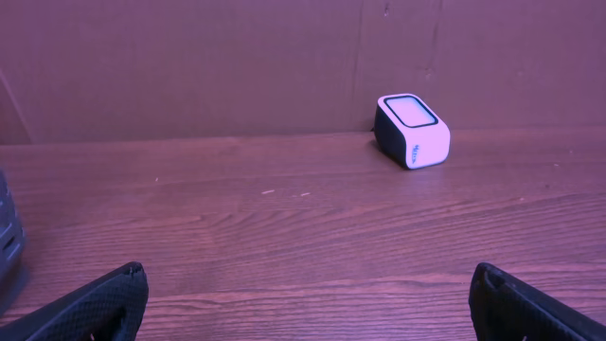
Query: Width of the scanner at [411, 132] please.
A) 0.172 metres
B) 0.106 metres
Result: B
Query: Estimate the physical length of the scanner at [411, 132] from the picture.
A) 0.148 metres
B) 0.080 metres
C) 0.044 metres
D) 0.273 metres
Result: A
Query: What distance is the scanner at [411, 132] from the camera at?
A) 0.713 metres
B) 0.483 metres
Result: B
